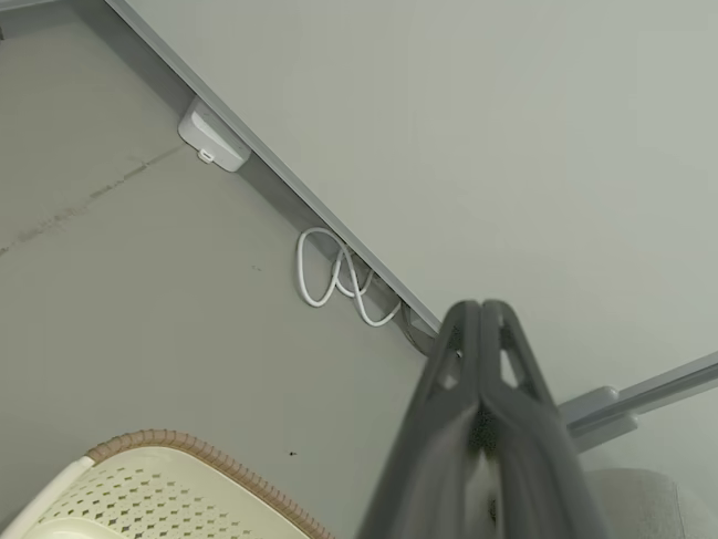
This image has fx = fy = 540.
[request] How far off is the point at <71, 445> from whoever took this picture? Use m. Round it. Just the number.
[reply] 0.54
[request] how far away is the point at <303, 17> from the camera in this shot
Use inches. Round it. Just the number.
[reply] 27
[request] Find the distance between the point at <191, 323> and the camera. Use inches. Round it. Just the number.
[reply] 27
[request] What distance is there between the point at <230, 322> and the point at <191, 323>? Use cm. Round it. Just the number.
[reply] 5
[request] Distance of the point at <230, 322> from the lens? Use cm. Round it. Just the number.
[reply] 72
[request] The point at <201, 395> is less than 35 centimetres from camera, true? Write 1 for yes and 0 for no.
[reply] 0
